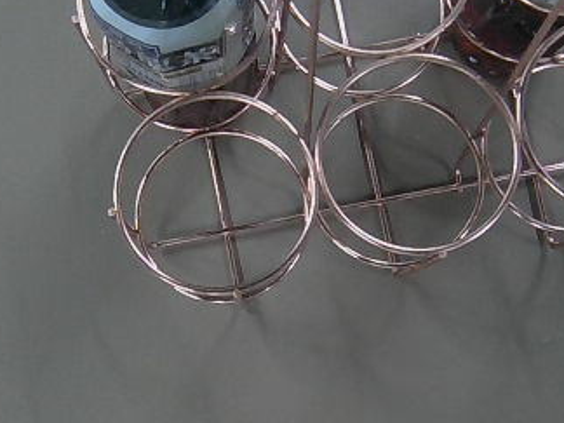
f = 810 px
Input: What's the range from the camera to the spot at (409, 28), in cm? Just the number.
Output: 48.0
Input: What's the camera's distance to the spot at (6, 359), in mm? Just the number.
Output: 442
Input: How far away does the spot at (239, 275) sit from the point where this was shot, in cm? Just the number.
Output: 45.3
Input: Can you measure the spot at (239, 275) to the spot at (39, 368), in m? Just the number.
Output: 0.123
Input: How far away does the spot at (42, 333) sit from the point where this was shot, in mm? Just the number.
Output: 445
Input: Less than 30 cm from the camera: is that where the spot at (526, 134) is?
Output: No.
